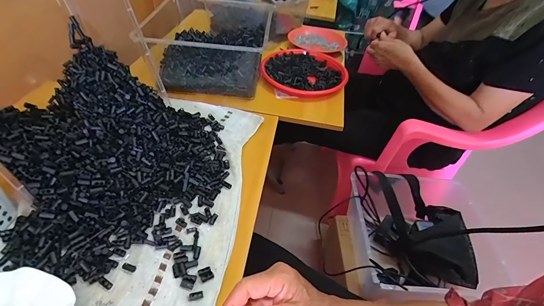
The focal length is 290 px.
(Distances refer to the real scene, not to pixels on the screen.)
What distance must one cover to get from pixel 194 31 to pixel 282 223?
2.248ft

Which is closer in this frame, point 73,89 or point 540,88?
point 73,89

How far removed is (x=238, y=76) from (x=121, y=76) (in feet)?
0.814

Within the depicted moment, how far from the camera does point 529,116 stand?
669 millimetres

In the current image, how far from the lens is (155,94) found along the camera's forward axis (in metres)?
0.576

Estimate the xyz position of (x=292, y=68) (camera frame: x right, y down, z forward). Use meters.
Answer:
(0.058, -0.239, 0.805)

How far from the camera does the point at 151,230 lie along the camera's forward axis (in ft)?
1.462

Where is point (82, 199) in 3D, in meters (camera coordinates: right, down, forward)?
(-0.289, 0.070, 0.435)

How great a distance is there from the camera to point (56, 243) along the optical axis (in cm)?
40.6

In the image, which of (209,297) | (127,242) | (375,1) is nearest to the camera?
(209,297)

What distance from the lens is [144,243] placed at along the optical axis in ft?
1.414

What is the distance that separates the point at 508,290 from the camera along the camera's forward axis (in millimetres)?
330

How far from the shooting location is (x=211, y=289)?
1.287 ft

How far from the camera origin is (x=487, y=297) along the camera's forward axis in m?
0.339

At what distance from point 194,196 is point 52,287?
0.712 feet

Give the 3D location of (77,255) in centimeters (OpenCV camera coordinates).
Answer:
(-27.8, 14.7, 40.8)

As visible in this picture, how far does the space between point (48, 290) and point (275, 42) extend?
86.0 centimetres

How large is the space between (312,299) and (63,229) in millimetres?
364

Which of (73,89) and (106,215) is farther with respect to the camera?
(73,89)

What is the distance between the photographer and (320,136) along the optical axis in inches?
31.85

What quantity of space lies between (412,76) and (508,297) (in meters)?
0.545

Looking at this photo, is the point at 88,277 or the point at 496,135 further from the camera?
the point at 496,135

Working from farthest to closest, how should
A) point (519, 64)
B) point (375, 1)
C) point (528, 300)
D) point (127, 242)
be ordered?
point (375, 1) > point (519, 64) > point (127, 242) > point (528, 300)
